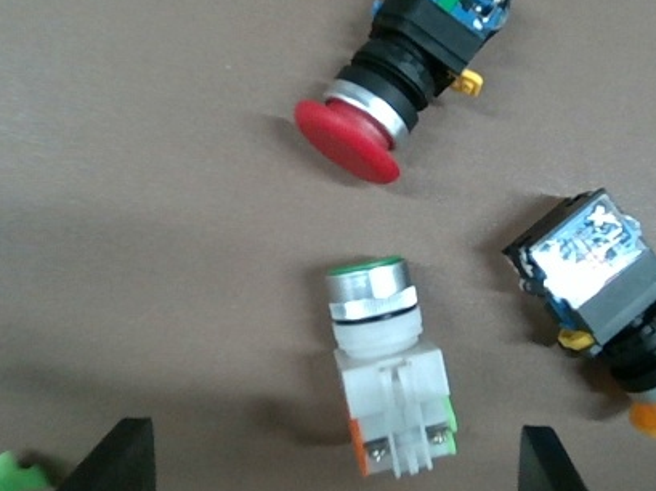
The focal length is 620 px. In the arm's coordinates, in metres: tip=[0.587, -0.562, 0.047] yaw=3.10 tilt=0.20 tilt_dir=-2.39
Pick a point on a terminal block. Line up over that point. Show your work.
Terminal block: at (445, 7)
Where the gripper would land: (327, 418)
Offset right in the image ≈ 0.035 m
Offset up in the image ≈ 0.129 m
Image right, in the arm's axes = (cos(yaw), sin(yaw)) = (cos(3.10), sin(3.10)) = (-0.999, 0.042)
Image up, in the arm's axes = (-sin(yaw), cos(yaw)) = (-0.042, -0.999)
Move = offset right × image right + offset up × image up = 0.035 × (-0.999, 0.042) + 0.129 × (-0.042, -0.999) = (-0.040, -0.127) m
New position = tip + move = (0.587, -0.562) + (-0.040, -0.127) = (0.547, -0.689) m
Distance to move = √((-0.040)² + (-0.127)²) = 0.133 m
Already lined up (within 0.02 m)? 0.133 ≥ 0.02, so no
